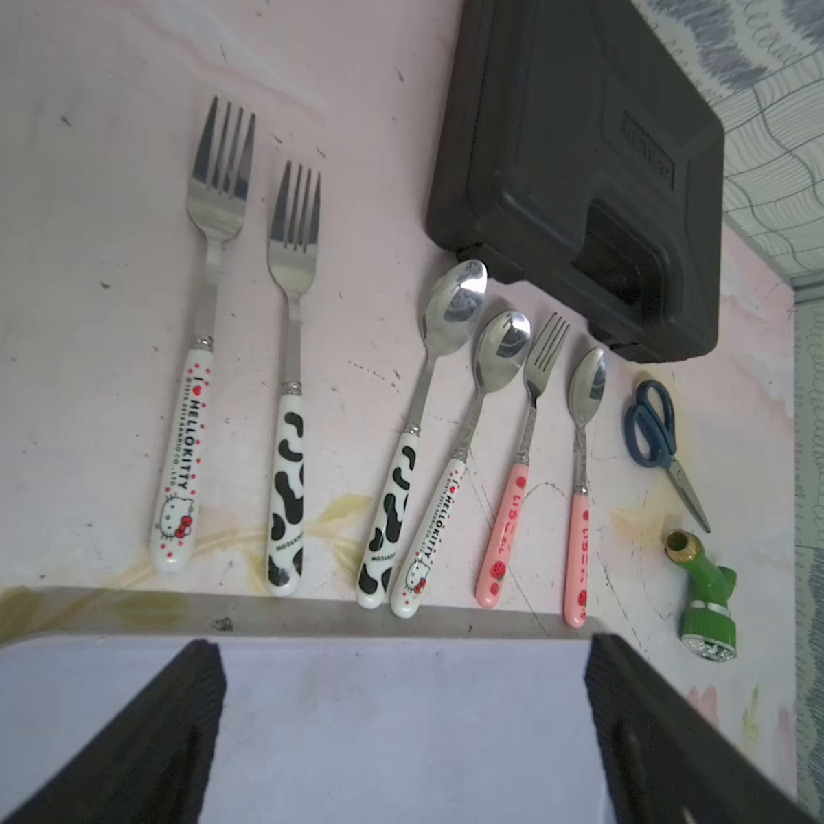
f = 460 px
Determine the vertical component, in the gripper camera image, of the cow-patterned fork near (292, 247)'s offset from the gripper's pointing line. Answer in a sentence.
The gripper's vertical error to the cow-patterned fork near (292, 247), expressed in its own frame, is 0.050 m up.
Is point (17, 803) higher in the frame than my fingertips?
No.
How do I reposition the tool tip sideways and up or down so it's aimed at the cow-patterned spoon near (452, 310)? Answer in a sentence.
Getting the TCP in line with the cow-patterned spoon near (452, 310) takes 0.026 m right and 0.014 m up.
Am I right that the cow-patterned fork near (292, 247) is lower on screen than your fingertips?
No.
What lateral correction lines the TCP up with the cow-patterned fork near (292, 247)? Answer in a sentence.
I need to move sideways to line up with the cow-patterned fork near (292, 247), and the move is 0.056 m left.
